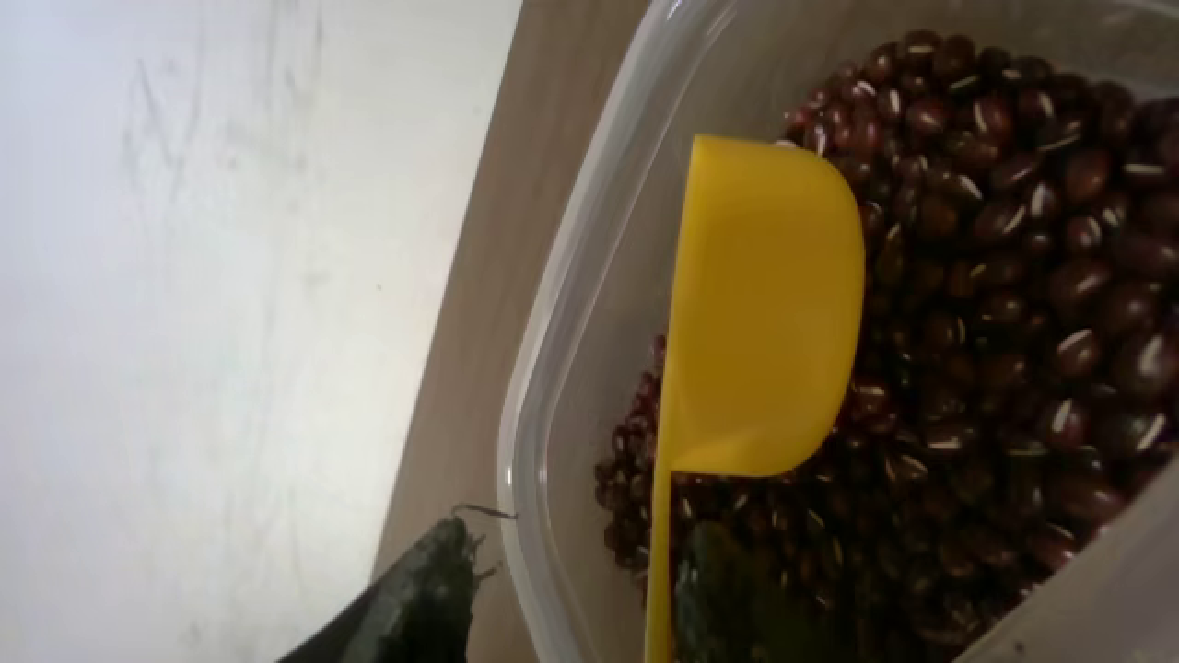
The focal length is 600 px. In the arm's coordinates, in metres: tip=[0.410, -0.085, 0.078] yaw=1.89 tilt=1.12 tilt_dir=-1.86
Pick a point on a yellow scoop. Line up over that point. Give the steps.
Yellow scoop: at (767, 293)
Going straight down, the gripper lands at: (798, 519)
Error right in the image ≈ 0.015 m, after correcting for the viewing angle (in raw pixels, the point is left of the landing spot)
Error up in the image ≈ 0.041 m
Image right, in the arm's axes = (cos(yaw), sin(yaw)) = (cos(1.89), sin(1.89)) = (-0.314, 0.949)
Image up, in the arm's axes = (-sin(yaw), cos(yaw)) = (-0.949, -0.314)
Move = error right * image right + error up * image up = 0.015 * (-0.314, 0.949) + 0.041 * (-0.949, -0.314) = (-0.044, 0.001) m
Goal = tip + move = (0.410, -0.085) + (-0.044, 0.001) = (0.366, -0.084) m
Length of the move = sqrt((-0.044)^2 + 0.001^2) = 0.044 m
Lined up to begin with (within 0.02 m)? 0.044 >= 0.02, so no
